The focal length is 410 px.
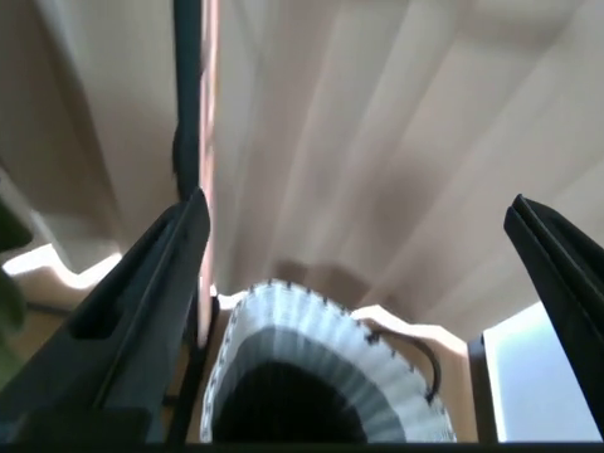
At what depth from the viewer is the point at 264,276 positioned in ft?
3.375

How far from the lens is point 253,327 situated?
0.811 meters

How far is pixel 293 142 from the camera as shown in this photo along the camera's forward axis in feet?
2.012

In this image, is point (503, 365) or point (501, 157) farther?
point (503, 365)

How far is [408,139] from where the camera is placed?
607mm

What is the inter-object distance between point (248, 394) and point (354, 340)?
325mm

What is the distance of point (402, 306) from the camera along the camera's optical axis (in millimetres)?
1118

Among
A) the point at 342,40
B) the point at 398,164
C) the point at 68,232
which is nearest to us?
the point at 342,40

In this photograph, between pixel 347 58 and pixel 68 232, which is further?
pixel 68 232

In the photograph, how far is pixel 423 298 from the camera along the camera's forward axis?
41.91 inches

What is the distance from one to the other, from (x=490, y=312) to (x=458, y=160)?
24.15 inches

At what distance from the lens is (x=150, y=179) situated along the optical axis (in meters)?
0.744

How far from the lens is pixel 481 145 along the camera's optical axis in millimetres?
610

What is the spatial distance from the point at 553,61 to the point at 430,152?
0.205 m

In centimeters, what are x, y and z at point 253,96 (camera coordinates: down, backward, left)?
(-17.5, -55.5, 6.4)

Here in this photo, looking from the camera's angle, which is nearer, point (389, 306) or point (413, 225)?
point (413, 225)

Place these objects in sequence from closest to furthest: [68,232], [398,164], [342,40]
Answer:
[342,40], [398,164], [68,232]

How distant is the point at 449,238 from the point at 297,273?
1.234 ft

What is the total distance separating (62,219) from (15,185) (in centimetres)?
14.6

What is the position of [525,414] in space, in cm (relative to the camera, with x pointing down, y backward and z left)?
(46.3, -95.2, -54.9)

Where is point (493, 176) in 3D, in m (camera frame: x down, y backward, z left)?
(-0.084, -0.667, -0.326)

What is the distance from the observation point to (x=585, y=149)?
593 mm

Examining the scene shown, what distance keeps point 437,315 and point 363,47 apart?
34.25 inches
